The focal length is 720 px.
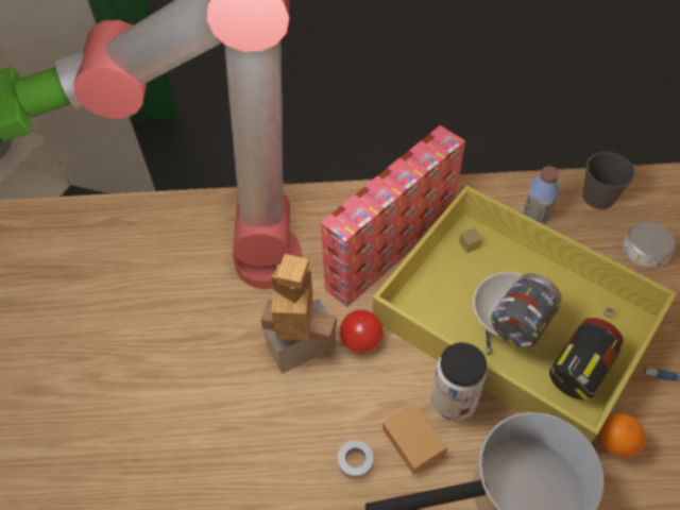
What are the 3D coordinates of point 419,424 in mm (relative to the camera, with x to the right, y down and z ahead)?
(122, 261, 1108)

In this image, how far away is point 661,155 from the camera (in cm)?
239.3

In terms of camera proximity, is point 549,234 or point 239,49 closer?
point 239,49

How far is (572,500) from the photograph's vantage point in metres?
1.062

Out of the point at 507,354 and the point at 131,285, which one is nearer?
the point at 507,354

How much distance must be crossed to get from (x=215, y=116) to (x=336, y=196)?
49.91 inches

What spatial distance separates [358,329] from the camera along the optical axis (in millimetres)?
1166

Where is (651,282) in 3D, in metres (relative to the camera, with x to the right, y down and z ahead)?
(0.519, 0.045, 1.196)

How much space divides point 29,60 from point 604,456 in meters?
1.703

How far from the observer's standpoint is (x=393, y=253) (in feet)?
4.196

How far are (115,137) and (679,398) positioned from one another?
5.325ft

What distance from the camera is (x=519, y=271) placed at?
4.267 ft

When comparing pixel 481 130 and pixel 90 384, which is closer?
pixel 90 384

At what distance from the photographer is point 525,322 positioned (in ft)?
3.604

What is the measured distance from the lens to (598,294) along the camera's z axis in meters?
1.269

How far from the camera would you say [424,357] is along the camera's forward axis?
1.208 meters

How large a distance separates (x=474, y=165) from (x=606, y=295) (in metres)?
1.179
